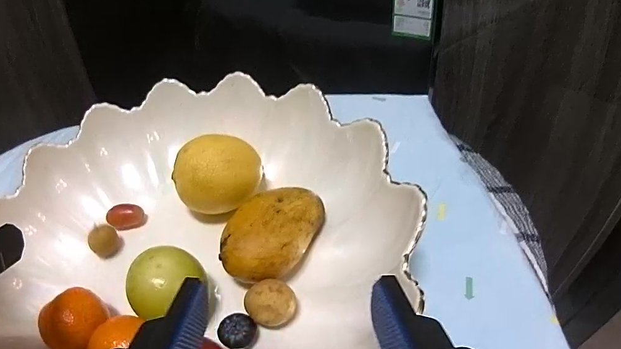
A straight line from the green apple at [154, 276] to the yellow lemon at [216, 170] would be 7.9 cm long.
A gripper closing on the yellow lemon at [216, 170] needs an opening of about 5.9 cm.
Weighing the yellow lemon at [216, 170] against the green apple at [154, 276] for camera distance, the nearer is the green apple.
